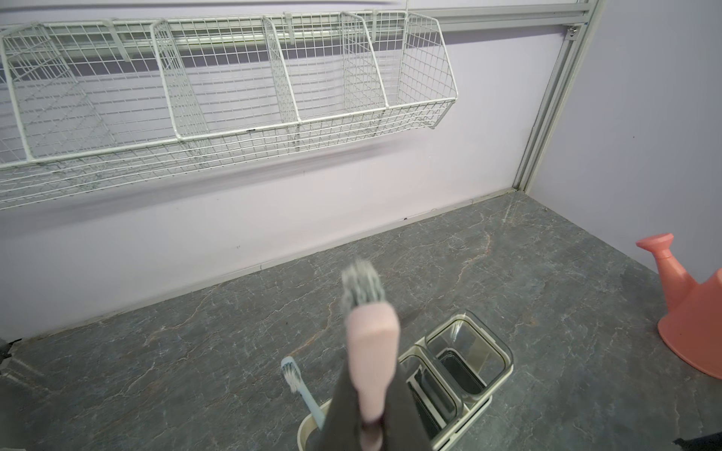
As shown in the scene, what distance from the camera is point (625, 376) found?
1.171ft

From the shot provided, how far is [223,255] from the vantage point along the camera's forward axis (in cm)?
51.2

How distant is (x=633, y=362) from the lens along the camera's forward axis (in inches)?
14.59

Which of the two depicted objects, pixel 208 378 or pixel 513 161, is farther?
pixel 513 161

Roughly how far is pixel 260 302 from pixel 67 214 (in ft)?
1.01

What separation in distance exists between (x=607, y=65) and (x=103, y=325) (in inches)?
42.61

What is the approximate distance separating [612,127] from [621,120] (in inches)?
0.79

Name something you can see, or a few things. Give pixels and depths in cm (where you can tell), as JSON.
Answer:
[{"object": "pink watering can", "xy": [695, 312]}, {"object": "light blue toothbrush", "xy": [302, 393]}, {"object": "pink toothbrush", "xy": [370, 352], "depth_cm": 6.8}]

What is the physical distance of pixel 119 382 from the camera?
0.37 m

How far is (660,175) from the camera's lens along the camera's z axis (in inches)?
19.77

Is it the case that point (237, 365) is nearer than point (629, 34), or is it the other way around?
point (237, 365)

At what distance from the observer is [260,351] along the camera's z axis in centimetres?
39.4

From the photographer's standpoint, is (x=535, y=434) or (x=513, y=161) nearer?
(x=535, y=434)

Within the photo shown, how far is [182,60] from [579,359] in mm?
674

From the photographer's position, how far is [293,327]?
1.390 ft

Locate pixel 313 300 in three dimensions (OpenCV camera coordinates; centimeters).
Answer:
(-9.2, 13.4, 46.2)

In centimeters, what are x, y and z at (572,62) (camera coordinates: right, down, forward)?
(47.4, -34.2, 57.7)

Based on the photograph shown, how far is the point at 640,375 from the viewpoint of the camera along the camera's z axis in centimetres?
35.8
